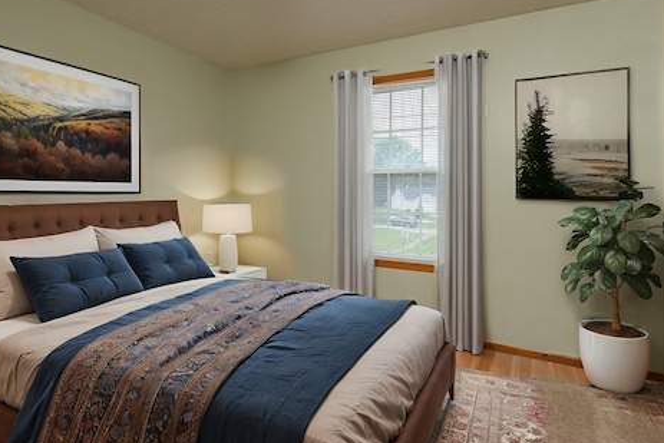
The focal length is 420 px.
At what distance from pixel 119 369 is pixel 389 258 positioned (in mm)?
2616

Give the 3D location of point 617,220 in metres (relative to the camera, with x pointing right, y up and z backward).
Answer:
(1.74, 0.02, -2.55)

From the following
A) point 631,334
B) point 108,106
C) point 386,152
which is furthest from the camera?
point 386,152

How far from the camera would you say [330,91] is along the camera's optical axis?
3969mm

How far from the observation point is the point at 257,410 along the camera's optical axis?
1386mm

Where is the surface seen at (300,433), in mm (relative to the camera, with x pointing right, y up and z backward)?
(-95, -633, -1295)

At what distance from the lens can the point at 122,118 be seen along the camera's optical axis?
11.0 ft

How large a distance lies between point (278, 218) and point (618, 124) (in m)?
3.04

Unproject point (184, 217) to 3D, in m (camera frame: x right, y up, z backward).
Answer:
(-1.44, 0.05, -4.05)

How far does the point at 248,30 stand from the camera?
3.42m

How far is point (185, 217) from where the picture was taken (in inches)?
160

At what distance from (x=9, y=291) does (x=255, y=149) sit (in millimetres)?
2619

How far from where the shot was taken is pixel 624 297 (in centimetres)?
301

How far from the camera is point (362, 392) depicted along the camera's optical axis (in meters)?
1.54

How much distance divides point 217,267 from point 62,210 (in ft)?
4.95

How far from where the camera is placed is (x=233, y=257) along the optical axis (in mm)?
3919

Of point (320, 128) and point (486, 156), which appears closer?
point (486, 156)

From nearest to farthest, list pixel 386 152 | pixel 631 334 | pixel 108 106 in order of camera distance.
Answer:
1. pixel 631 334
2. pixel 108 106
3. pixel 386 152

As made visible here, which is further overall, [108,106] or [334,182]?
[334,182]

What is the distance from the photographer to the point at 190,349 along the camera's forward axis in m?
1.80

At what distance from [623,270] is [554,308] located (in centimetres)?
83

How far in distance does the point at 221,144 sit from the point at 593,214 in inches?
137

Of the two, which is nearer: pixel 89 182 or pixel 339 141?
pixel 89 182
